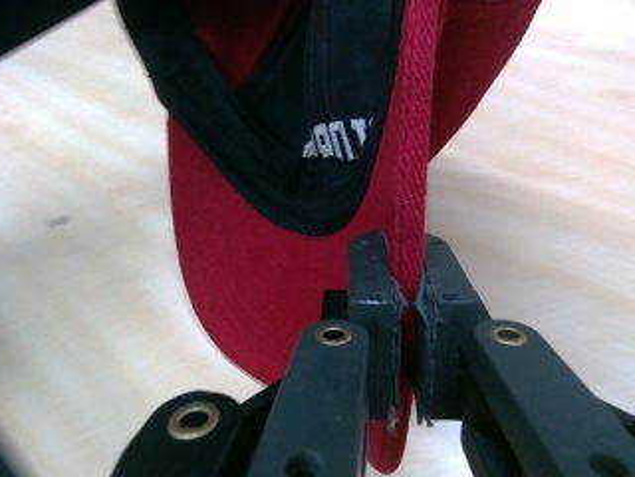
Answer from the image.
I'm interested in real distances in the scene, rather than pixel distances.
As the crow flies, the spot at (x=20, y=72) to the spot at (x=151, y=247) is 0.306 m.
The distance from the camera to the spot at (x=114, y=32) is 0.453 m.
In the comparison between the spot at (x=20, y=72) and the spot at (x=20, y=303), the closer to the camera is the spot at (x=20, y=303).
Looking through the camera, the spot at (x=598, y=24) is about 0.304 m away.
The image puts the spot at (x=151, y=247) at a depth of 0.266 m.
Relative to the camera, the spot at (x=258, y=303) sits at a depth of 0.200 m.
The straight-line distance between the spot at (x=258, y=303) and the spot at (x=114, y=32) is 0.390 m.
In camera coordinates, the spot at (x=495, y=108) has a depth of 0.274 m.
